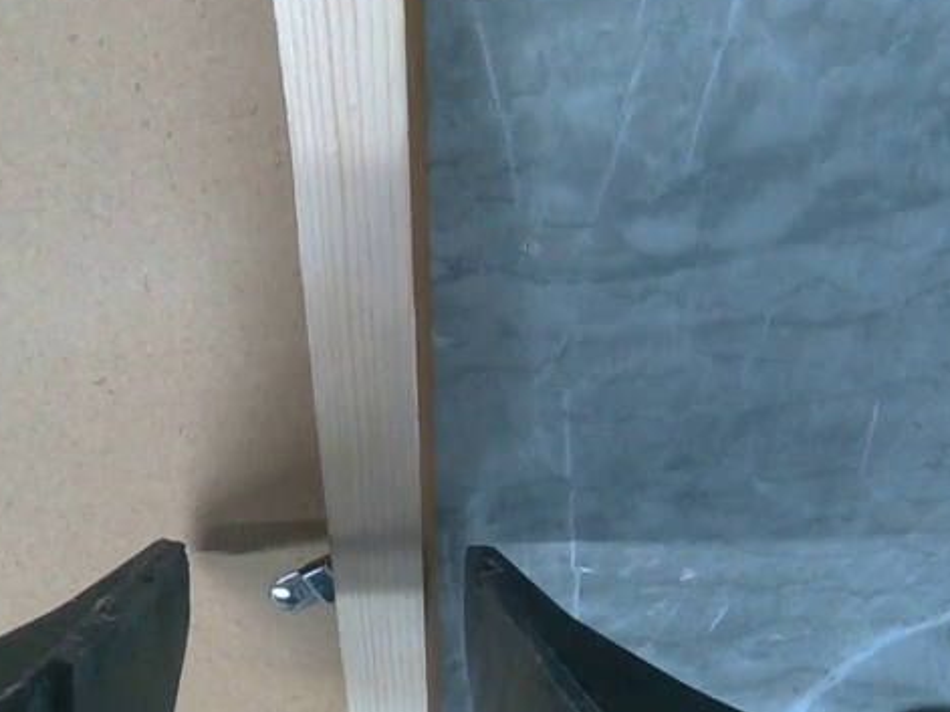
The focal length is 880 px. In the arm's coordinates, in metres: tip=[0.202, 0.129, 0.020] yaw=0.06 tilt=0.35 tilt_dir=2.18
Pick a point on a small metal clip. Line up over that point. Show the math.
Small metal clip: pixel (301, 585)
Going straight down, the gripper lands at: (328, 543)
Error right in the image ≈ -0.005 m
Error up in the image ≈ -0.009 m
Image right, in the arm's axes = (cos(yaw), sin(yaw)) = (cos(0.06), sin(0.06)) = (0.998, 0.060)
Image up, in the arm's axes = (-sin(yaw), cos(yaw)) = (-0.060, 0.998)
Move = error right * image right + error up * image up = -0.005 * (0.998, 0.060) + (-0.009) * (-0.060, 0.998) = (-0.004, -0.009) m
Goal = tip + move = (0.202, 0.129) + (-0.004, -0.009) = (0.198, 0.120) m
Length of the move = sqrt((-0.004)^2 + (-0.009)^2) = 0.010 m
Lined up to begin with (within 0.02 m)? 0.010 < 0.02, so yes
